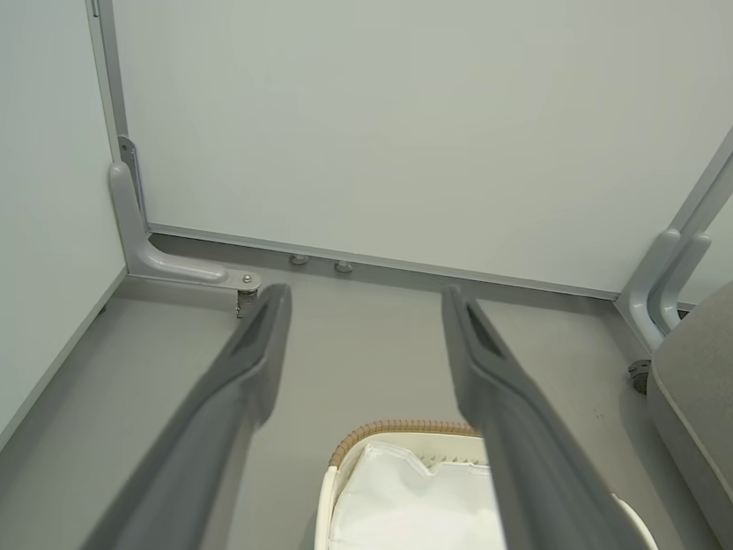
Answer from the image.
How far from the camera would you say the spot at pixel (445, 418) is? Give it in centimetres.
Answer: About 64.3 centimetres
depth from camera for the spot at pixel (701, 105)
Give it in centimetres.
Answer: About 65.1 centimetres
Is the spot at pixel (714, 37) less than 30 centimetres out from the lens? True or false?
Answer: False
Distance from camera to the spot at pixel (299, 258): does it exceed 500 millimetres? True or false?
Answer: True
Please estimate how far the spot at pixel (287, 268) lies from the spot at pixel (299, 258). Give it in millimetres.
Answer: About 34 millimetres
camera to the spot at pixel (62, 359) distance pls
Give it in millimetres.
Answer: About 516 millimetres
